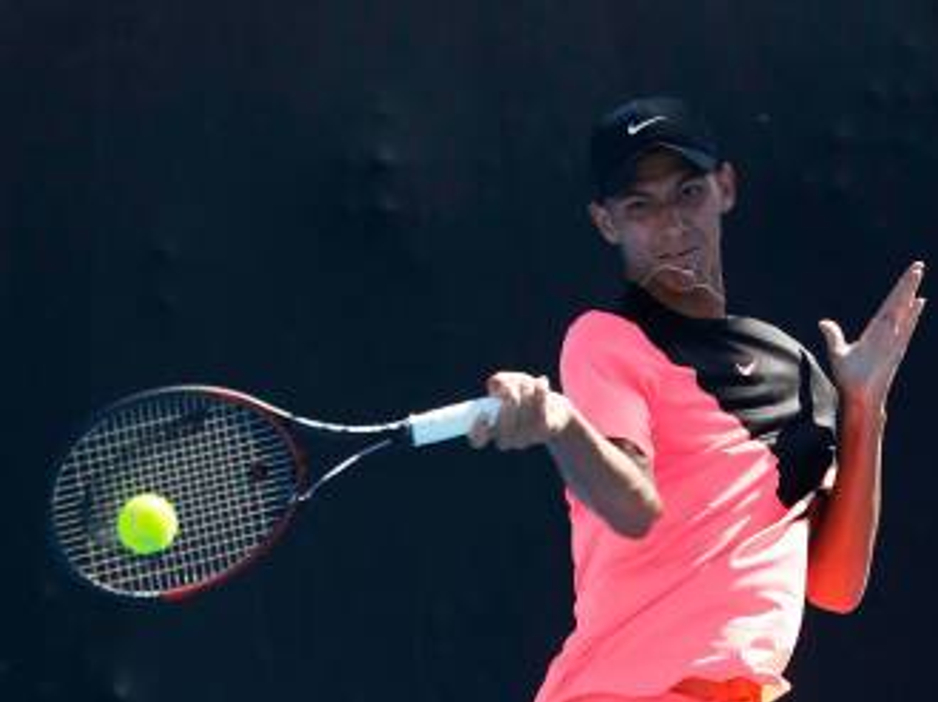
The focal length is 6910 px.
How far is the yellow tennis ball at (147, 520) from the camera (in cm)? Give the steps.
Edges: (114, 525), (180, 525)
Actual size ≈ 8.2 cm
Size in pixels = 180 - 114 = 66 px
Depth = focal length · actual size / size in pixels = 6910 · 8.2 / 66 = 858.5 cm
